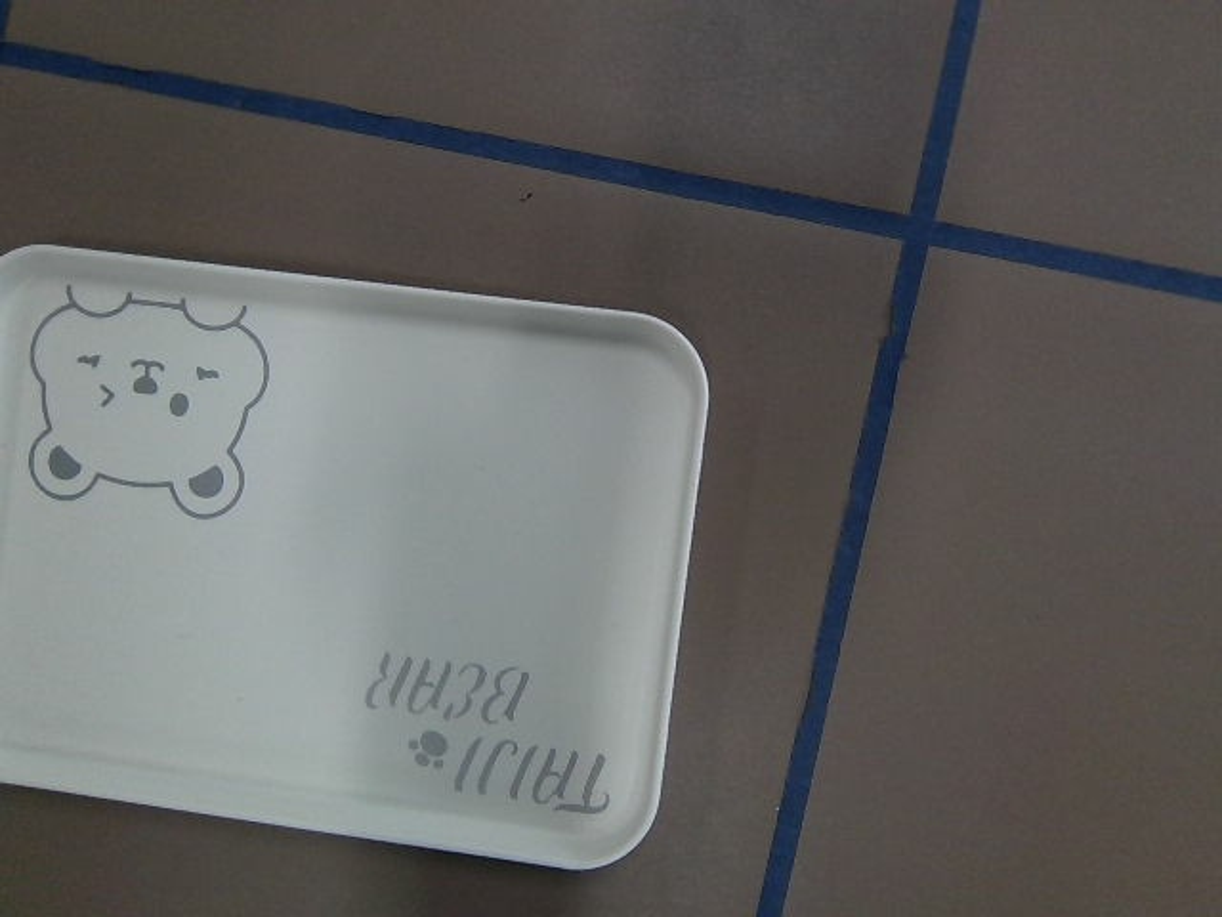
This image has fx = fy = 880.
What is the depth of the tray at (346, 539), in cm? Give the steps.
True span ≈ 22.4 cm
Opposite edges: (296, 827), (359, 284)
Span in pixels = √((359 − 296)² + (827 − 284)²) = 547 px
Distance from the camera = focal length × true span / span in pixels = 880 × 22.4 / 547 = 36.0 cm
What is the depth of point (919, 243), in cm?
35.9
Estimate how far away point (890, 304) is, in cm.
35.9
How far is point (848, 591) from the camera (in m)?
0.358
